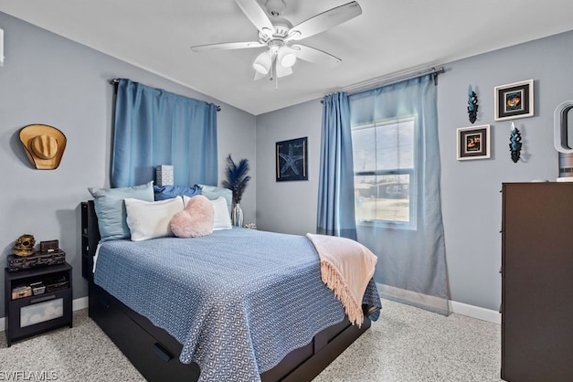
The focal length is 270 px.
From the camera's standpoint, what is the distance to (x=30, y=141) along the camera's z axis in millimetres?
2253

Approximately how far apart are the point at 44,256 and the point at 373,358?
2.63 metres

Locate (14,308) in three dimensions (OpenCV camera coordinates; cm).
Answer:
(-196, 85, 198)

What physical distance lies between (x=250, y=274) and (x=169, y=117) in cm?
251

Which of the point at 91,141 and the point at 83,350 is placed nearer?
the point at 83,350

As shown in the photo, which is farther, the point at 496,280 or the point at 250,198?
the point at 250,198

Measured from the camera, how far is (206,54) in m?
2.64

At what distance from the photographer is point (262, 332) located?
1267 millimetres

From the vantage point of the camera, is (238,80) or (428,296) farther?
(238,80)

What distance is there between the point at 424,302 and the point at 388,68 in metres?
2.36

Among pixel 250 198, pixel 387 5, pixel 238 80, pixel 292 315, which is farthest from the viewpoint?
pixel 250 198

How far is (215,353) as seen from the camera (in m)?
1.10

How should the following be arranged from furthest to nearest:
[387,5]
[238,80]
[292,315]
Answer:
1. [238,80]
2. [387,5]
3. [292,315]

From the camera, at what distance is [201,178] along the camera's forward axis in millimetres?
3532

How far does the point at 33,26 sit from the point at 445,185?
12.8 feet

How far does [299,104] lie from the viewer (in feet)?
12.5

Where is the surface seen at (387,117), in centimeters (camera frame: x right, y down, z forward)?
(109, -80, 297)

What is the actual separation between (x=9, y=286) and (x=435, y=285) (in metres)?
3.48

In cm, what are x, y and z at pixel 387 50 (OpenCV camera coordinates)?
(90, -126, 246)

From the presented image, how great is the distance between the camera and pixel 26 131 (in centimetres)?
225

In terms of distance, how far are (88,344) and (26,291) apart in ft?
2.04

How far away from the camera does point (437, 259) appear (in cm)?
264

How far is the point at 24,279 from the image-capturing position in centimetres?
211
